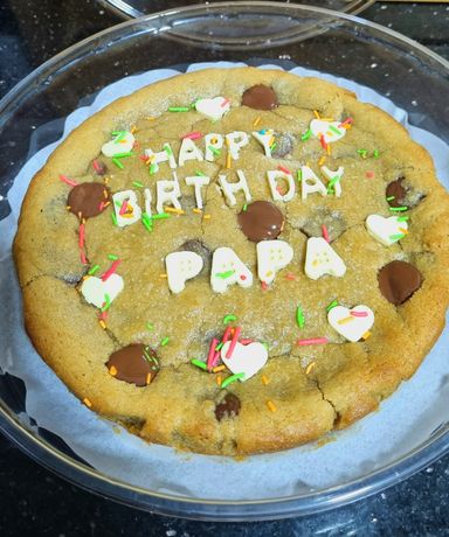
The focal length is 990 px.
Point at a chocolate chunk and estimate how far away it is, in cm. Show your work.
Pixel: (133, 364)
Edge pixels: (106, 363), (158, 365)
Apparent size = sqrt((158 - 106)^2 + (365 - 363)^2) = 52 px
Physical size ≈ 2.4 cm
Distance = focal length * physical size / apparent size = 990 * 2.4 / 52 = 45.7 cm
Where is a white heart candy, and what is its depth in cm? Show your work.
Pixel: (351, 321)
Edge pixels: (327, 319), (372, 322)
Apparent size = sqrt((372 - 327)^2 + (322 - 319)^2) = 45 px
Physical size ≈ 2.1 cm
Distance = focal length * physical size / apparent size = 990 * 2.1 / 45 = 46.2 cm
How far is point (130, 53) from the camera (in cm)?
59.5
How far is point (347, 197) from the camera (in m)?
0.504
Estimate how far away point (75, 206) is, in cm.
50.8
